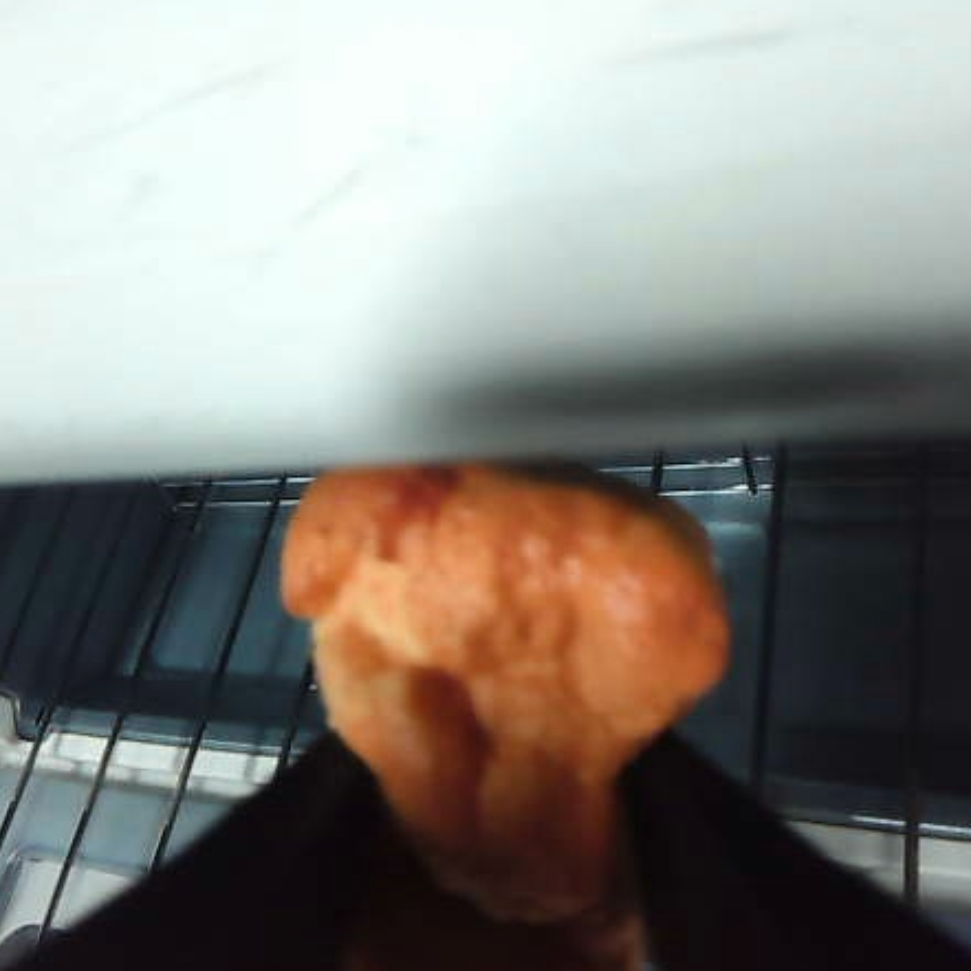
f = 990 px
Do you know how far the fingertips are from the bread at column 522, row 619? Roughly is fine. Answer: About 3 centimetres
